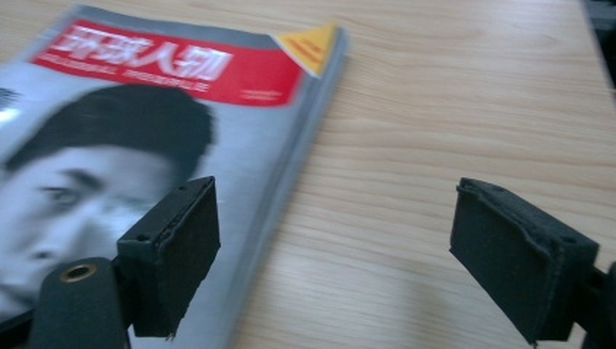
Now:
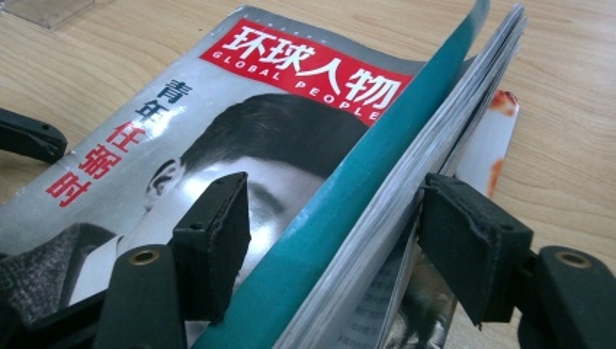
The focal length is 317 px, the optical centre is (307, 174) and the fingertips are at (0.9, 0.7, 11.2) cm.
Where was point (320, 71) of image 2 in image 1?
[154, 58]
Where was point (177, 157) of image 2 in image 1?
[3, 163]
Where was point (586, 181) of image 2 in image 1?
[385, 105]
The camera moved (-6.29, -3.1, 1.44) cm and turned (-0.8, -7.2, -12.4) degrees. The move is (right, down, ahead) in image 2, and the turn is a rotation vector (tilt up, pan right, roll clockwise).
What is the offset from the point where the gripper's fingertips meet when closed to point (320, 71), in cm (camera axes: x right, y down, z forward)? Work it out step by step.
In image 1: (154, 58)
Lens distortion: small
With the camera's turn undone = (154, 58) rotated by (0.8, 7.2, 12.4) degrees = (227, 34)
Parallax in x = 227 - 320 = -93 px
Pixels from centre = 227 - 307 = -80 px
Depth = (focal length * move right - pixels from centre * move ahead) / parallax = (317 * (-6.29) - (-80) * 1.44) / (-93) = (-1993.93 - (-115.2)) / (-93) = -1878.73 / (-93) = 20.2 cm
Right of the camera = (x - centre x) * depth / focal length = (320 - 307) * 20.2 / 317 = 0.8 cm
Down from the camera = (y - centre y) * depth / focal length = (71 - 174) * 20.2 / 317 = -6.6 cm
Offset = (right, down, depth) - fingertips = (0.8, -6.6, 20.2) - (0.9, 0.7, 11.2) = (-0.1, -7.3, 9.0) cm
Is that point where the fingertips would close? no
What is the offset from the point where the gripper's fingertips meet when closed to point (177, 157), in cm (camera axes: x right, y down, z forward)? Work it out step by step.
In image 1: (3, 163)
Lens distortion: small
With the camera's turn undone = (3, 163) rotated by (0.8, 7.2, 12.4) degrees = (79, 105)
Parallax in x = 79 - 177 = -98 px
Pixels from centre = 79 - 307 = -228 px
Depth = (focal length * move right - pixels from centre * move ahead) / parallax = (317 * (-6.29) - (-228) * 1.44) / (-98) = (-1993.93 - (-328.32)) / (-98) = -1665.61 / (-98) = 17.0 cm
Right of the camera = (x - centre x) * depth / focal length = (177 - 307) * 17.0 / 317 = -7.0 cm
Down from the camera = (y - centre y) * depth / focal length = (157 - 174) * 17.0 / 317 = -0.9 cm
Offset = (right, down, depth) - fingertips = (-7.0, -0.9, 17.0) - (0.9, 0.7, 11.2) = (-7.9, -1.6, 5.8) cm
Is that point where the fingertips would close? no
